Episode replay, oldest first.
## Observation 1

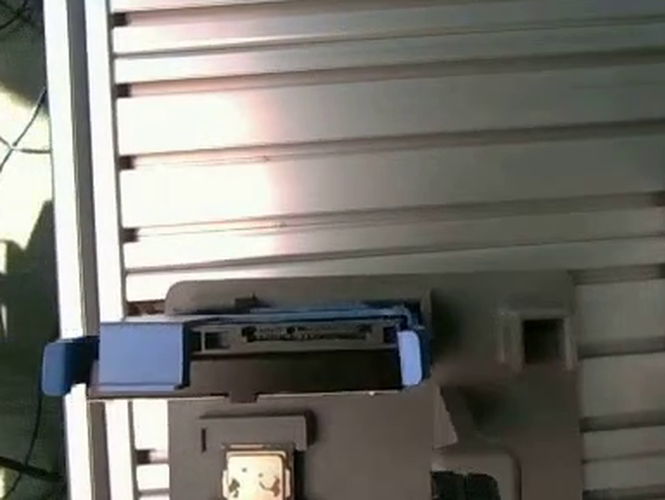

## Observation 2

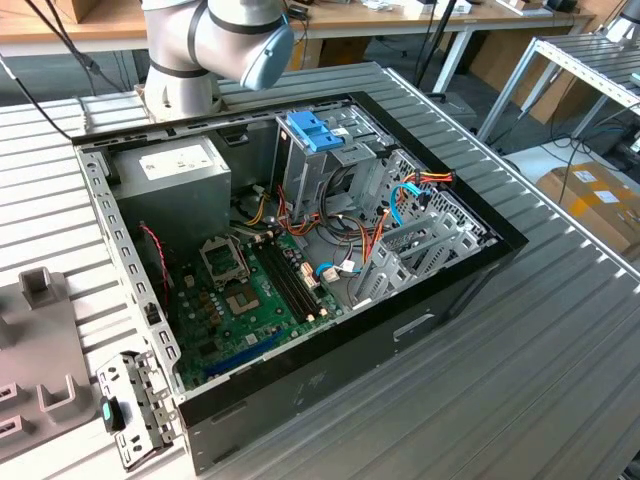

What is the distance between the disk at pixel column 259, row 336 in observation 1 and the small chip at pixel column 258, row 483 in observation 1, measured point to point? About 0.163m
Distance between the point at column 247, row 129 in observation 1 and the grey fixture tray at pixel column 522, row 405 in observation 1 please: About 0.212m
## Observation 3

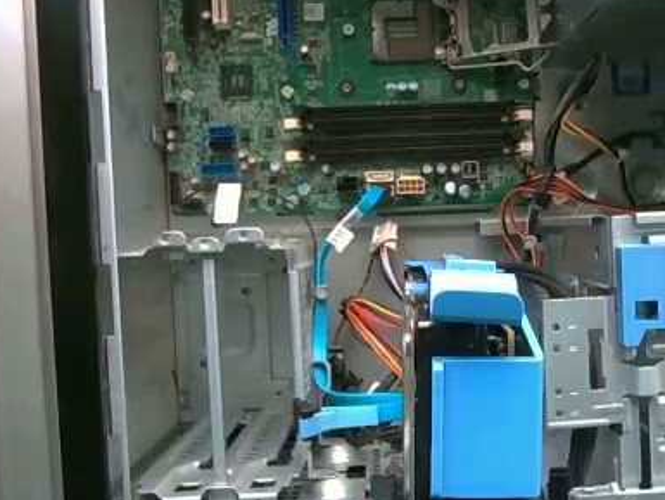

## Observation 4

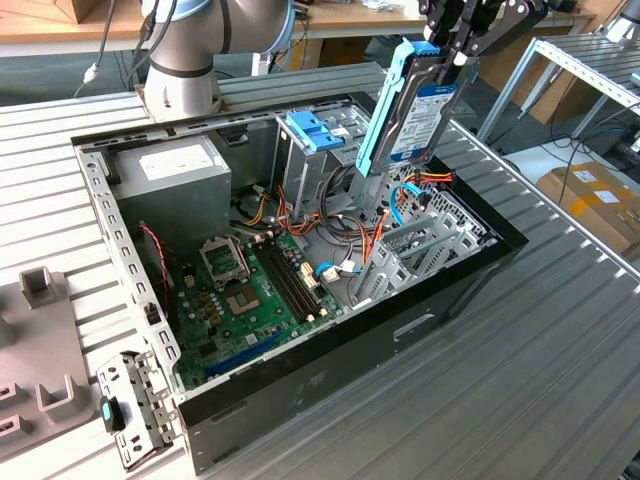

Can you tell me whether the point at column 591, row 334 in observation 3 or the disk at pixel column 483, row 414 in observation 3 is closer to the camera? The disk at pixel column 483, row 414 in observation 3
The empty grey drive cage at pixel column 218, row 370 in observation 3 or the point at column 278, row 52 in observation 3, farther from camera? The point at column 278, row 52 in observation 3
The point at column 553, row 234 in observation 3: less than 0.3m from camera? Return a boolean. False
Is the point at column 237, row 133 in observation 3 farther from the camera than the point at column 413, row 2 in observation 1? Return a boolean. True
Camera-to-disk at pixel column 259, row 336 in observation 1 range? About 0.221m
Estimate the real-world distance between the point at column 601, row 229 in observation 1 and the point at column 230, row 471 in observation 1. About 0.234m
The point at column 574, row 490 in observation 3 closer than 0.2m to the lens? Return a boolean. False
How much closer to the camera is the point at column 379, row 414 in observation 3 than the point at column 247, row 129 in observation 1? 0.087m
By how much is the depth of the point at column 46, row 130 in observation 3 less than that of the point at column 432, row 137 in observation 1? 0.063m
